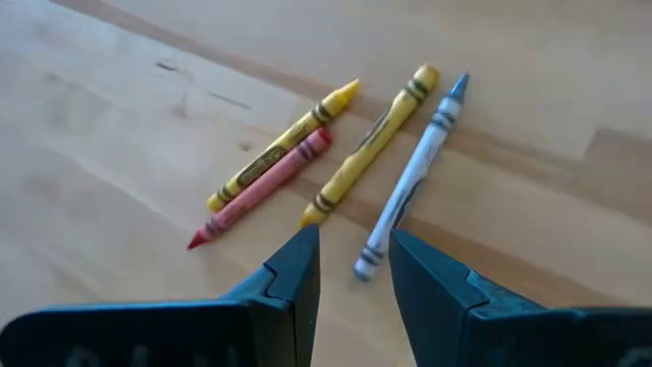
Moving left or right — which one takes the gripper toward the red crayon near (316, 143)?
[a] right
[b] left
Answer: b
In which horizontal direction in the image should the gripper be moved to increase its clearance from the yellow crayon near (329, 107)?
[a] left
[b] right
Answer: b
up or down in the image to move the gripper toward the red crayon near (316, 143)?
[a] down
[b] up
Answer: b
